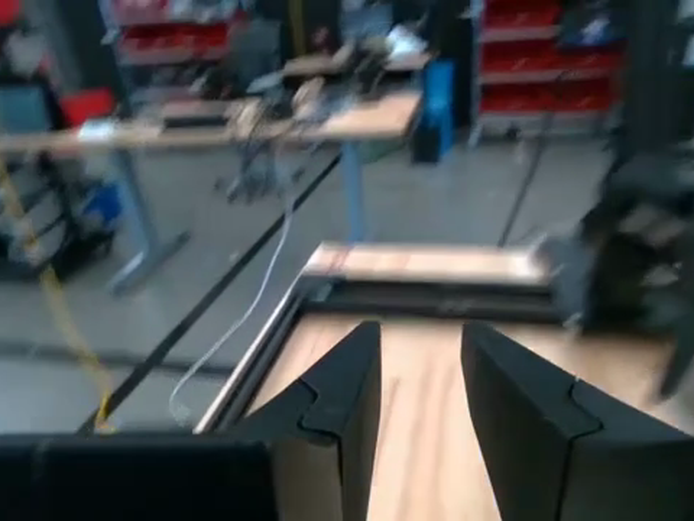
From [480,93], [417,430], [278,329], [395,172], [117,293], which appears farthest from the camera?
[480,93]

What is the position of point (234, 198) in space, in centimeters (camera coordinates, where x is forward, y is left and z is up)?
(349.9, 81.2, 44.9)

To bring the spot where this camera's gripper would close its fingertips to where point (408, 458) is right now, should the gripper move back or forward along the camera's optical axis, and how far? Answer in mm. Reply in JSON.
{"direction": "forward", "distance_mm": 267}

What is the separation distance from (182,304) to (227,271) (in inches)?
13.28

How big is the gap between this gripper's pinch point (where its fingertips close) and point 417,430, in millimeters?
321

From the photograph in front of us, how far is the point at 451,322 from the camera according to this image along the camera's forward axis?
52.9 cm

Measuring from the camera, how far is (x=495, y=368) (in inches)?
3.14

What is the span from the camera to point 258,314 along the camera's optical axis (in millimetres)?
2128

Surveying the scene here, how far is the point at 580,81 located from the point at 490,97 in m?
0.740

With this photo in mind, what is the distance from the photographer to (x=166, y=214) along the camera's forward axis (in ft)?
10.758

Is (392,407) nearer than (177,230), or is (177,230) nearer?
(392,407)

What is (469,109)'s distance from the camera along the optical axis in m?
4.075

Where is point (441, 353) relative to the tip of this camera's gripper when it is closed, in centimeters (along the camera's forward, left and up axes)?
(37.7, -8.2, -7.8)

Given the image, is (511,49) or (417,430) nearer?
(417,430)

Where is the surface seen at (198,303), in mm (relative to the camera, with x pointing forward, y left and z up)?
(2253, 692, -202)

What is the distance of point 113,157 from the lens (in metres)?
2.409

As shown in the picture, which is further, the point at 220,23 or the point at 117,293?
the point at 220,23

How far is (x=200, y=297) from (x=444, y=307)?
1.941 m

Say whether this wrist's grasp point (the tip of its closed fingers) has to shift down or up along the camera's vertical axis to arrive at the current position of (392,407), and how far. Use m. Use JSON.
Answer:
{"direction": "down", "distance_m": 0.115}

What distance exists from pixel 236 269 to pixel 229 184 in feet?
4.395

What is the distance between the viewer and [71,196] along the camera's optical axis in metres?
2.641

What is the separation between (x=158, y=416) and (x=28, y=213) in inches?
54.93

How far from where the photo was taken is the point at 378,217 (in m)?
2.951

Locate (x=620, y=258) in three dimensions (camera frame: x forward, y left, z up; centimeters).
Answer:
(44.0, -27.0, 0.2)

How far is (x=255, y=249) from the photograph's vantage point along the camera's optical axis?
8.917 ft

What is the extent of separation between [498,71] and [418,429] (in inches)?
161.35

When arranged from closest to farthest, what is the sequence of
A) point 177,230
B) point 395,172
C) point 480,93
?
point 177,230, point 395,172, point 480,93
